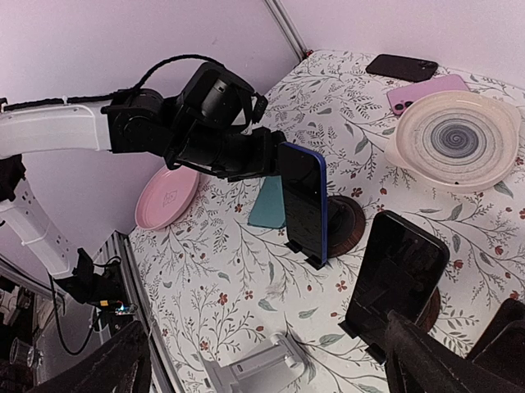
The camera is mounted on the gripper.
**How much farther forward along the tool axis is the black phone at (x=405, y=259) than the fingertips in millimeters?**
Approx. 90 mm.

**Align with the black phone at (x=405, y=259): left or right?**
Looks like right.

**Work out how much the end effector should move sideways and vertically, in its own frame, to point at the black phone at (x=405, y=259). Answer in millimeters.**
The gripper should go 108 mm right and 40 mm down.

